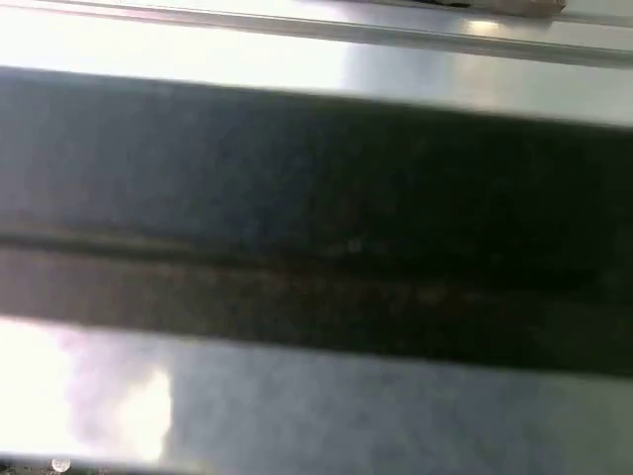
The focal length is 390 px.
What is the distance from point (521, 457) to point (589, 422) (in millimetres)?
32

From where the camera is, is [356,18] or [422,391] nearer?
[422,391]

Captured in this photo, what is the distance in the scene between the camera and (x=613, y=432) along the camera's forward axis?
161mm

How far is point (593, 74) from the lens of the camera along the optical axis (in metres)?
0.20

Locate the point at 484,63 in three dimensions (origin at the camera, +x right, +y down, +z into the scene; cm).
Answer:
(8.6, -9.0, 19.7)

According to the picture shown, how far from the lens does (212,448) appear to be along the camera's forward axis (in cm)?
15.8

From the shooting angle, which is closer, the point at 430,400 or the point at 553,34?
the point at 430,400

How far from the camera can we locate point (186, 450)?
0.525 feet

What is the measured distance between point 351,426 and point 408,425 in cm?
2.4

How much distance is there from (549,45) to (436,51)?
5.9 cm

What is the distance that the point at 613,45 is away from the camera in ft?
0.66

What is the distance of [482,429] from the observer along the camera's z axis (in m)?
0.16

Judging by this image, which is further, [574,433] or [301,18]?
[301,18]

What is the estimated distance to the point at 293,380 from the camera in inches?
6.38

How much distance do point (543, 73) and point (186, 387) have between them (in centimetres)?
22.5

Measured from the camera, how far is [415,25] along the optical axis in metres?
0.20

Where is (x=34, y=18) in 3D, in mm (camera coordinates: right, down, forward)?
(-140, -112, 195)

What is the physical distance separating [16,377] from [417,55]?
237 millimetres

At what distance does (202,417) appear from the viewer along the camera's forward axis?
15.9cm

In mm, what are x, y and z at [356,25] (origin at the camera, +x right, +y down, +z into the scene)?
(22, -110, 199)
